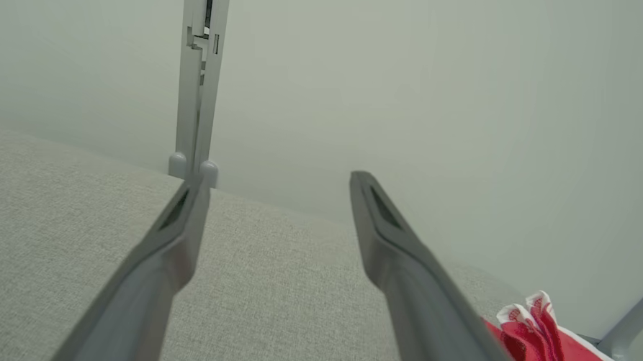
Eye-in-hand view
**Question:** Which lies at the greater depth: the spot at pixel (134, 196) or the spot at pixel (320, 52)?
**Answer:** Given the spot at pixel (134, 196) and the spot at pixel (320, 52), the farther one from the lens is the spot at pixel (320, 52).

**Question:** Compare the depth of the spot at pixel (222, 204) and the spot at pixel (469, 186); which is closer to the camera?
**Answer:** The spot at pixel (222, 204) and the spot at pixel (469, 186) differ in depth, and the closer of them is the spot at pixel (222, 204).

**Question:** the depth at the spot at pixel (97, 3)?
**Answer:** The depth of the spot at pixel (97, 3) is 58.9 centimeters.

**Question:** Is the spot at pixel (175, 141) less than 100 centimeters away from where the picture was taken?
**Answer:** yes

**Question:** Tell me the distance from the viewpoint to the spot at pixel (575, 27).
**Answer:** Seen from the camera, the spot at pixel (575, 27) lies at a depth of 56.4 centimeters.

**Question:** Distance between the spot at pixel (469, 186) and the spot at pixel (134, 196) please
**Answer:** Measured in 3D, the distance from the spot at pixel (469, 186) to the spot at pixel (134, 196) is 58.2 centimeters.

